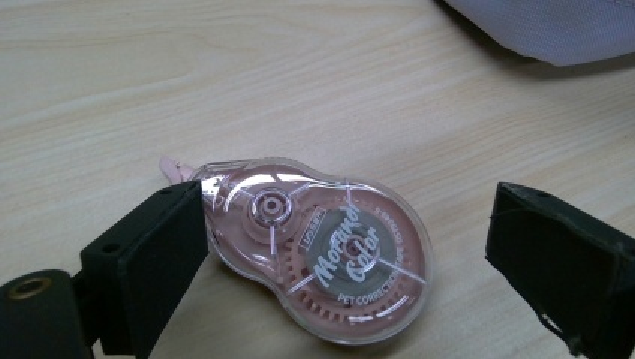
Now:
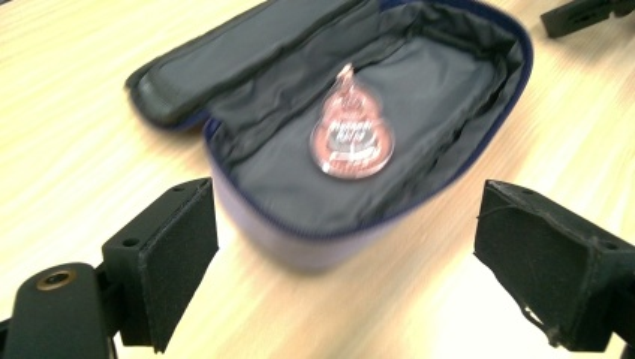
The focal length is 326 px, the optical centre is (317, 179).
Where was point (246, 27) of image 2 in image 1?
out of view
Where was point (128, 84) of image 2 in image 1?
out of view
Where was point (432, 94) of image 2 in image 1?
out of view
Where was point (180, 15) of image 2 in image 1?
out of view
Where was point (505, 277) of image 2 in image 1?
on the gripper
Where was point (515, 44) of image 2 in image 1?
out of view
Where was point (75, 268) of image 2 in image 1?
on the gripper
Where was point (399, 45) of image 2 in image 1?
out of view
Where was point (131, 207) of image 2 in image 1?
out of view
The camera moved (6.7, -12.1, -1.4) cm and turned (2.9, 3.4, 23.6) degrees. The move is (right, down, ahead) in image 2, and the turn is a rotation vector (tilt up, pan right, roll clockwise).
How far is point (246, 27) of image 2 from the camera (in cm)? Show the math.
In image 1: out of view, so can't triangulate
Estimated depth ≈ 26.8 cm
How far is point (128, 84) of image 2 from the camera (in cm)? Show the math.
In image 1: out of view, so can't triangulate
Estimated depth ≈ 24.5 cm
